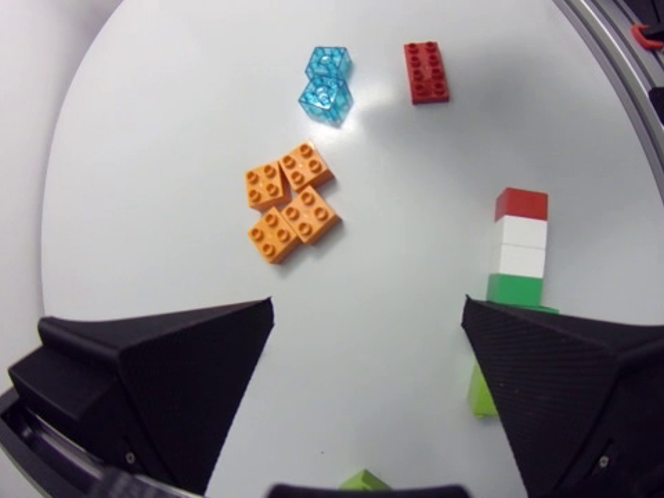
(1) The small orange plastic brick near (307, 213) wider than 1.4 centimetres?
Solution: Yes
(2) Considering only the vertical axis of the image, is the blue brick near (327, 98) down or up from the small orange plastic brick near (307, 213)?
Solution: Up
